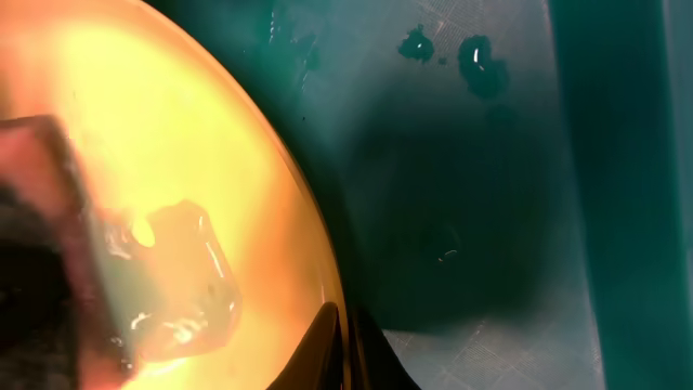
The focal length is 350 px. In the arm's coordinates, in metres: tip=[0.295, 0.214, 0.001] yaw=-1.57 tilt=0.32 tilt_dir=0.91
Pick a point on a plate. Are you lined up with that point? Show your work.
Plate: pixel (162, 119)
Where the gripper would land: (348, 310)
Error right in the image ≈ -0.055 m
Error up in the image ≈ 0.053 m
Image right, in the arm's axes = (cos(yaw), sin(yaw)) = (cos(-1.57), sin(-1.57)) = (0.001, -1.000)
Image up, in the arm's axes = (-sin(yaw), cos(yaw)) = (1.000, 0.001)
Move = error right × image right + error up × image up = -0.055 × (0.001, -1.000) + 0.053 × (1.000, 0.001) = (0.053, 0.055) m
New position = tip + move = (0.295, 0.214) + (0.053, 0.055) = (0.348, 0.269) m
Distance to move = √(0.053² + 0.055²) = 0.076 m
Lined up (within 0.02 m)? 0.076 ≥ 0.02, so no
